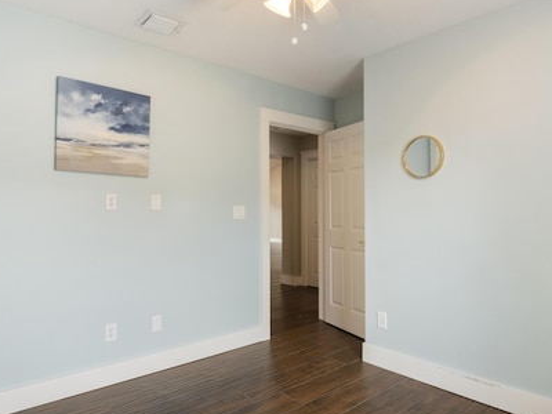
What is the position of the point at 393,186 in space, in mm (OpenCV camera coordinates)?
(915, -150, 2787)

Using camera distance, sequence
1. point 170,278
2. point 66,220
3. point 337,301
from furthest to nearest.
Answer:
point 337,301 > point 170,278 > point 66,220

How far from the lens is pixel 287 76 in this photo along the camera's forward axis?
3409mm

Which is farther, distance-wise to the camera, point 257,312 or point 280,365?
point 257,312

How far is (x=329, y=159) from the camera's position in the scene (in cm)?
391

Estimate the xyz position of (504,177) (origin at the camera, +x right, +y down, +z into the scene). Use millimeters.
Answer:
(1413, -180, 2208)

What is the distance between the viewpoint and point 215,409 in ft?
7.24

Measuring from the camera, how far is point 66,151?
7.97 ft

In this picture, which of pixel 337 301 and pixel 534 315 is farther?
pixel 337 301

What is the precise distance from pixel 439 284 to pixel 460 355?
1.56 feet

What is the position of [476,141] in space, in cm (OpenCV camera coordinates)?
(131, -42, 234)

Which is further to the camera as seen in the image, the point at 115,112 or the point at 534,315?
the point at 115,112

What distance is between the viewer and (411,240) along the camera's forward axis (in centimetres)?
266

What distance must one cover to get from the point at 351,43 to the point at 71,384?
3056mm

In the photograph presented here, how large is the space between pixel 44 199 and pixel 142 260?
751 millimetres

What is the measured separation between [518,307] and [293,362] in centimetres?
165

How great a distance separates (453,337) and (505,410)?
19.2 inches

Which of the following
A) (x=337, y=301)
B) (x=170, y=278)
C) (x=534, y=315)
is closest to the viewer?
(x=534, y=315)

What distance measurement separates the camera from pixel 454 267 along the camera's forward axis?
2.41 metres

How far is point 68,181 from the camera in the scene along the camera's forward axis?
2.45 m

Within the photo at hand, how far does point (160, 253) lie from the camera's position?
2.84 meters

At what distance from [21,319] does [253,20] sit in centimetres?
237

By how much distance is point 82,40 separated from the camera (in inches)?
100.0
